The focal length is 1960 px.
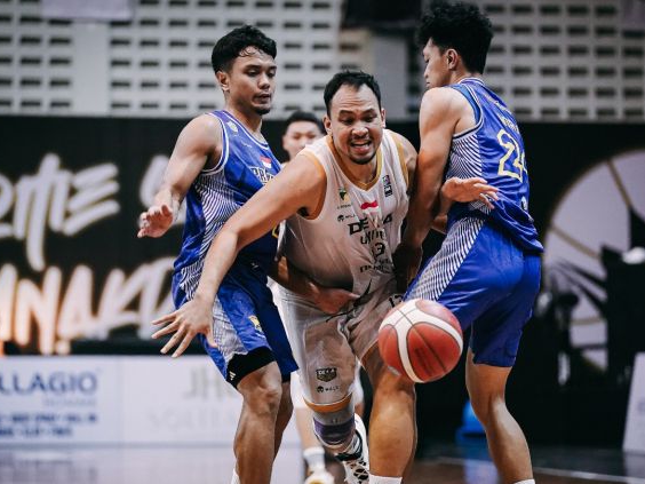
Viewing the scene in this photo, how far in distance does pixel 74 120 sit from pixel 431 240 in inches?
187

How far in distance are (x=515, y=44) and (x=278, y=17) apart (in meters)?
3.13

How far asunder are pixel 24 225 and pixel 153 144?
1.88 m

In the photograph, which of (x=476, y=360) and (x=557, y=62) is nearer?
(x=476, y=360)

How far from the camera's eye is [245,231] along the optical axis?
7.57 m

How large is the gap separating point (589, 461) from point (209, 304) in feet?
29.6

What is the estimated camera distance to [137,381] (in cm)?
2004

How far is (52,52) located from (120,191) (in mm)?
2179

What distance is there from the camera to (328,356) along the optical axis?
8745 mm

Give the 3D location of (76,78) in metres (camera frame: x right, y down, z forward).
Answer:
(-3.14, -2.08, 25.02)

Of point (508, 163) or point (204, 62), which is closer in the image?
point (508, 163)

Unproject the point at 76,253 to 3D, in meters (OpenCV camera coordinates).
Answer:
(-3.05, 0.14, 24.31)

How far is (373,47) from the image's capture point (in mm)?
24710

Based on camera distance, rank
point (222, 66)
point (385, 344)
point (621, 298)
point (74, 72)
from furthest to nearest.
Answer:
1. point (74, 72)
2. point (621, 298)
3. point (222, 66)
4. point (385, 344)

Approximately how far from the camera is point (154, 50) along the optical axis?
25.2 m

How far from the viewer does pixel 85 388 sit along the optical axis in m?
20.1

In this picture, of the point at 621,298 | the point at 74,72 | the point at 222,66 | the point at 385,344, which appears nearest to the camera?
the point at 385,344

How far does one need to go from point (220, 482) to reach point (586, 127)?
1370 centimetres

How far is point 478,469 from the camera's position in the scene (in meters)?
14.6

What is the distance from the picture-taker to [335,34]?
2551cm

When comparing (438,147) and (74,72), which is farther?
(74,72)

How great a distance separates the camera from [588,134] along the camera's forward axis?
25.0 metres

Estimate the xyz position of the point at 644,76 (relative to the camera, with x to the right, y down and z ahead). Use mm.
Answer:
(4245, -2187, 25864)
